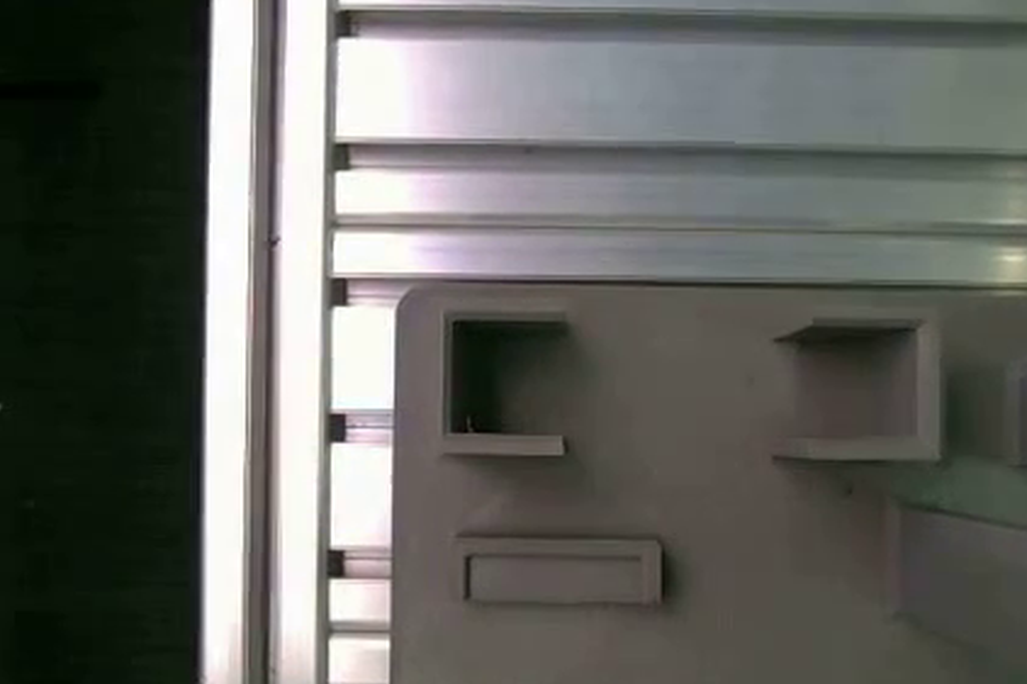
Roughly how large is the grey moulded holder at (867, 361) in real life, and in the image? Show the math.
Physical size ≈ 3.9 cm
Edges: (857, 310), (857, 461)
Apparent size = 461 - 310 = 151 px
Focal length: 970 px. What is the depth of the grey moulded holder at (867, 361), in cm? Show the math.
Depth = focal length · physical size / apparent size = 970 · 3.9 / 151 = 25.1 cm
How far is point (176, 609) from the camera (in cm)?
113.3
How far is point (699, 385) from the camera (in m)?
0.278
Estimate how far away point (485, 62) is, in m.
0.286
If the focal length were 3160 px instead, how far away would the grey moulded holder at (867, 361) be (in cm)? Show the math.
Depth = focal length · physical size / apparent size = 3160 · 3.9 / 151 = 81.6 cm
